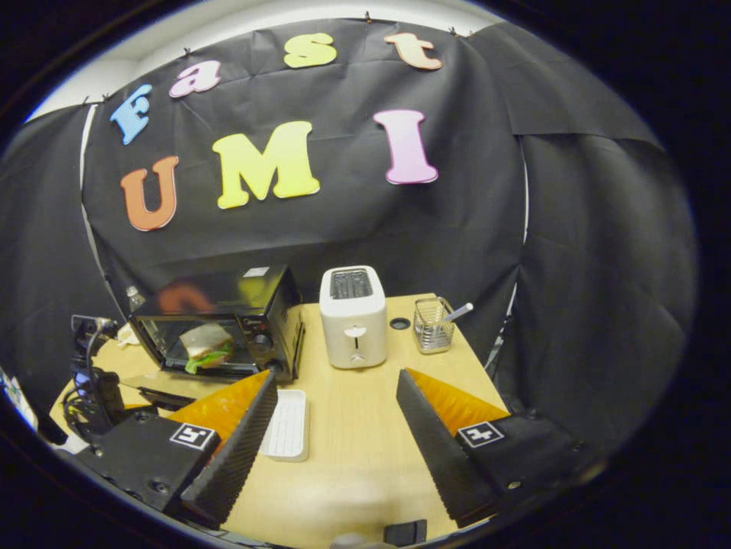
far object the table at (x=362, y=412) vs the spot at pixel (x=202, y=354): The spot at pixel (x=202, y=354).
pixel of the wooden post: No wooden post in view.
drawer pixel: Not found.
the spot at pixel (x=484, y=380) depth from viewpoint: 39.5 centimetres.
